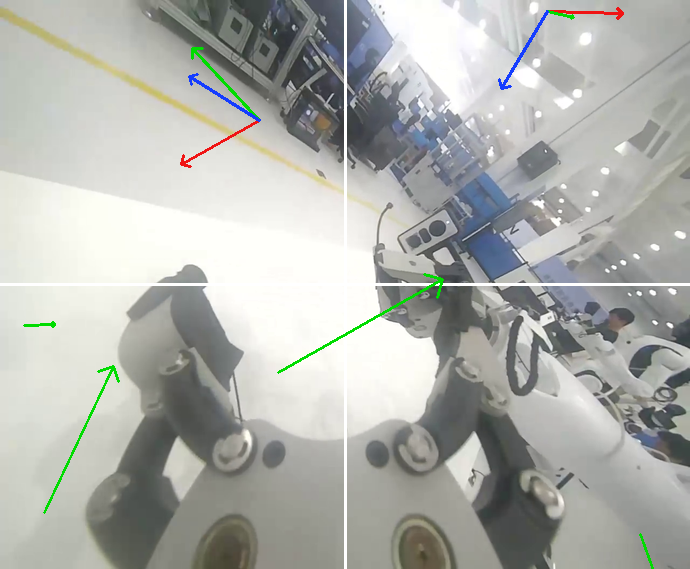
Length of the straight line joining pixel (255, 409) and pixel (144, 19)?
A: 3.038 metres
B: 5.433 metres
A
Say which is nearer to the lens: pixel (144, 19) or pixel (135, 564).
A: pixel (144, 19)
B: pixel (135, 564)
B
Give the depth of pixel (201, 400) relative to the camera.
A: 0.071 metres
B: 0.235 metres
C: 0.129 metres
A
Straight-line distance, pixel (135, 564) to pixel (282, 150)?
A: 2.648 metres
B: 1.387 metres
A
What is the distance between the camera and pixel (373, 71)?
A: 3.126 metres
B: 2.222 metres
A
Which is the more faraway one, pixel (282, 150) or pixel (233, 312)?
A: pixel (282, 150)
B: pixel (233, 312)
A
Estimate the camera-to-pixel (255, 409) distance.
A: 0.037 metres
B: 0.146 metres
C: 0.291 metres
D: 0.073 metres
C
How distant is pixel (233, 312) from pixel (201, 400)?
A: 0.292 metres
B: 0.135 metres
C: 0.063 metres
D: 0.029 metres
A
